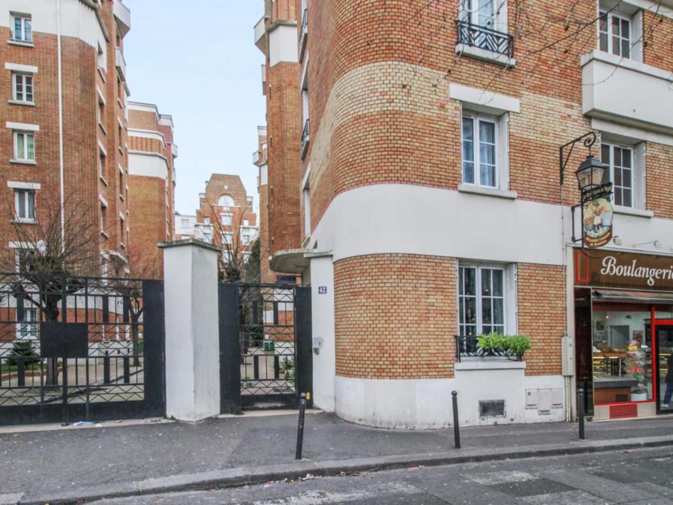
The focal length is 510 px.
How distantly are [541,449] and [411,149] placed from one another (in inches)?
224

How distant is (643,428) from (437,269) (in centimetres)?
544

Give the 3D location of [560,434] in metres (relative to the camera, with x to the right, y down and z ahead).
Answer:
(4.10, 3.33, 9.48)

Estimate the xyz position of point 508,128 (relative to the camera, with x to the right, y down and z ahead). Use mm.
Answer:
(3598, -2610, 10831)

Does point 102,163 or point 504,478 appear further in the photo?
point 102,163

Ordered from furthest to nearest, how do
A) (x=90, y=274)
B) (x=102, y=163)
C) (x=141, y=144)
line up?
(x=141, y=144)
(x=102, y=163)
(x=90, y=274)

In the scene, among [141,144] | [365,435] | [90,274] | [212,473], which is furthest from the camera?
[141,144]

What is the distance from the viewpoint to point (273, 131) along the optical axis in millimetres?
28126

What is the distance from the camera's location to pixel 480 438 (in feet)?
29.2

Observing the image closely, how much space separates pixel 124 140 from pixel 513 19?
32.7 metres

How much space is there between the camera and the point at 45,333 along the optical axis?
9.00 metres

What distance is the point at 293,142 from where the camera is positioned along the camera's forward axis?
89.0ft

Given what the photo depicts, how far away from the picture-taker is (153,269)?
3091 cm

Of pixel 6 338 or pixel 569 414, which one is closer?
pixel 6 338

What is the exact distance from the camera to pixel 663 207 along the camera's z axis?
12.8m

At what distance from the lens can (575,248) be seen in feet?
36.9

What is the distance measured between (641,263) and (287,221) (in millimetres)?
18172

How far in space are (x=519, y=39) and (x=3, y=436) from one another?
40.0ft

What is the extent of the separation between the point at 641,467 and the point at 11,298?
11125 mm

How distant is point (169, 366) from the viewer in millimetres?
9628

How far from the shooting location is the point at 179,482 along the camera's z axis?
6.16 m

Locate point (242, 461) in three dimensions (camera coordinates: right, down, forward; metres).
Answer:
(-1.30, 2.91, 7.07)

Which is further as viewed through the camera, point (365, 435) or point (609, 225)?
point (609, 225)
